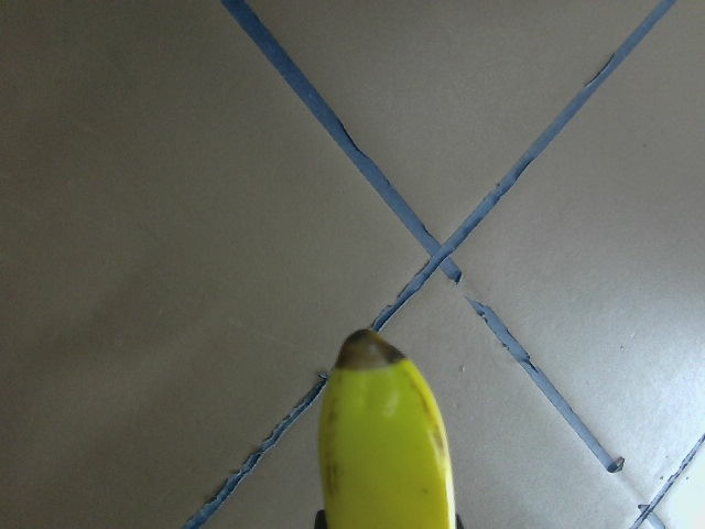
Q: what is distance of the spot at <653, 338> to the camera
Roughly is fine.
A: Close to 46 cm.
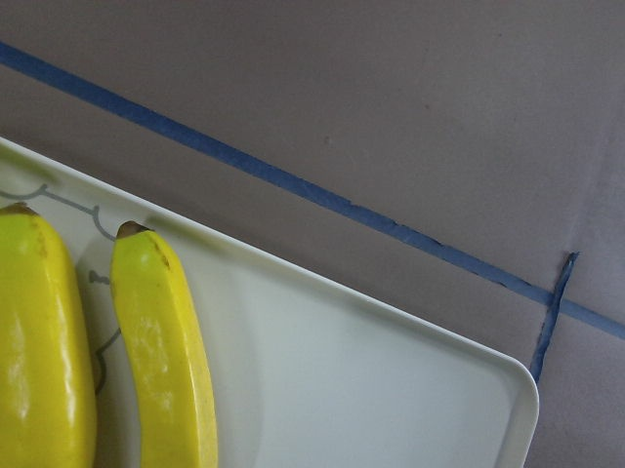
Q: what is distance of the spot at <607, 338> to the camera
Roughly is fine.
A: Close to 33 cm.
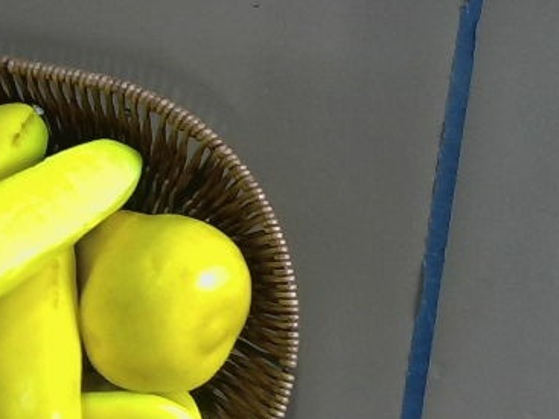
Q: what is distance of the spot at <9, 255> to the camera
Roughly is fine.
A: Close to 27 cm.
